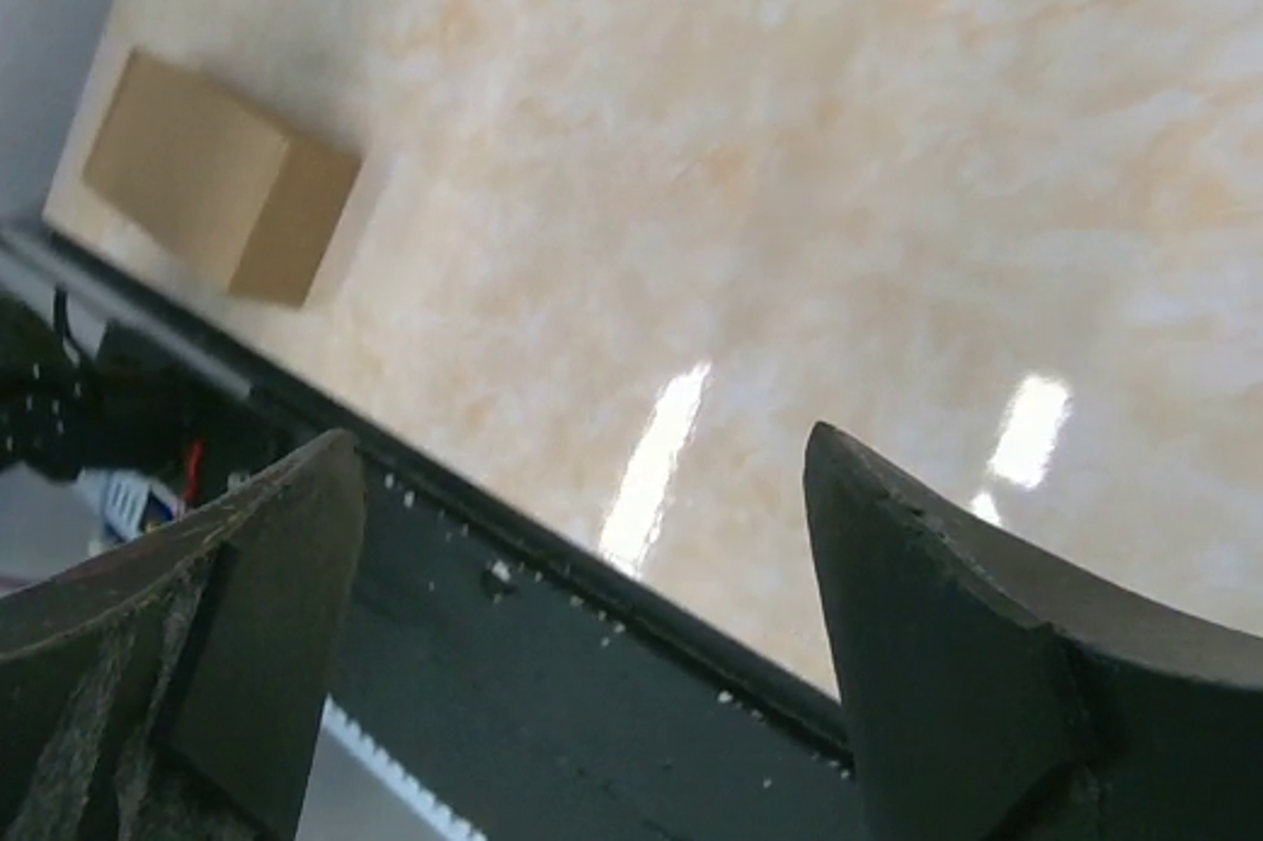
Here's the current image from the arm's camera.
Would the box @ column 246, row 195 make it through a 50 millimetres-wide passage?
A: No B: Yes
A: No
